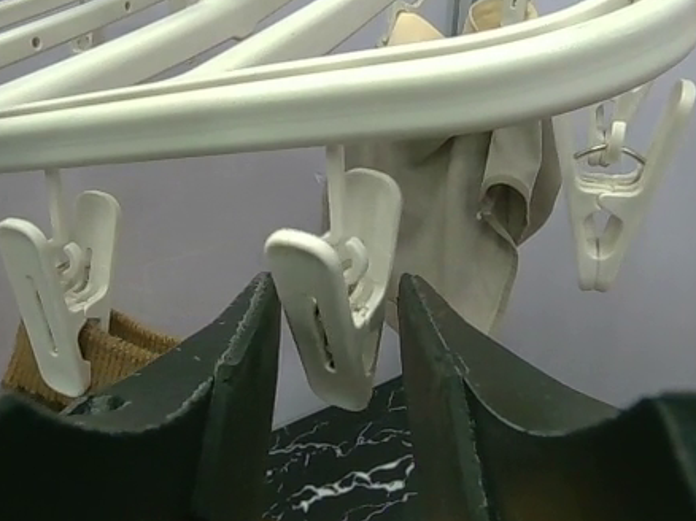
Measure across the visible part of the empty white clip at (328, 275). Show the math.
Real size: about 2.6 cm
Edges: (267, 265), (386, 285)
Size in pixels = sqrt((386 - 267)^2 + (285 - 265)^2) = 121 px
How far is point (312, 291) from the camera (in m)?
0.124
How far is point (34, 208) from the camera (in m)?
0.520
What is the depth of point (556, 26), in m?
0.107
